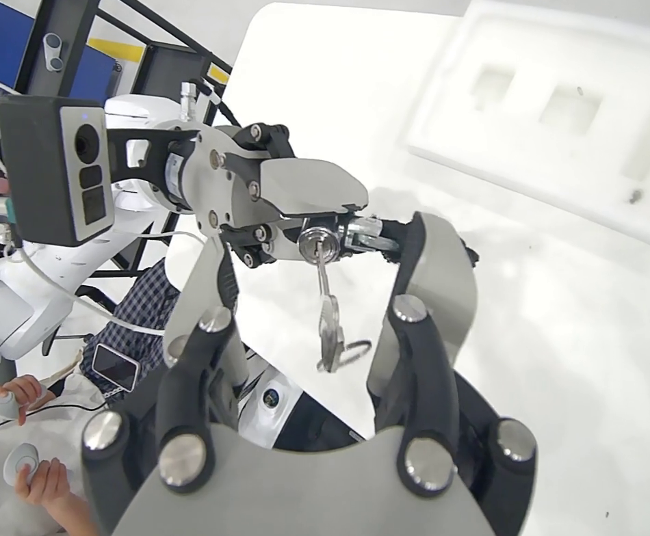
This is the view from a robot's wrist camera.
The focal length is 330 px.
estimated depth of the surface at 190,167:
207 mm.
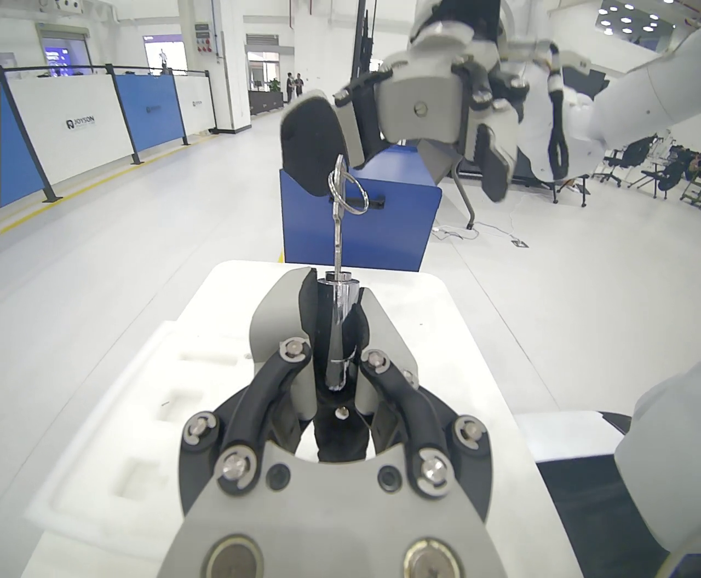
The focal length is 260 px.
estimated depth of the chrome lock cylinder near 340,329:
107 mm.
